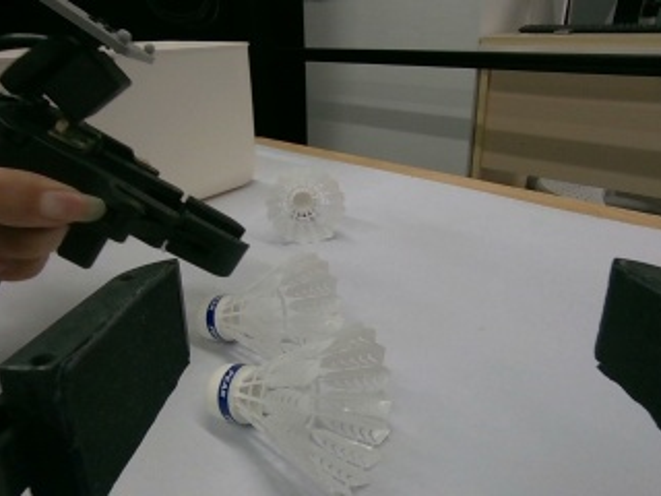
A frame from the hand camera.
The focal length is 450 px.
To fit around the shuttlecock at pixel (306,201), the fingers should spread 6.4 cm.
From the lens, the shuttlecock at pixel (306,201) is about 37.2 cm away.
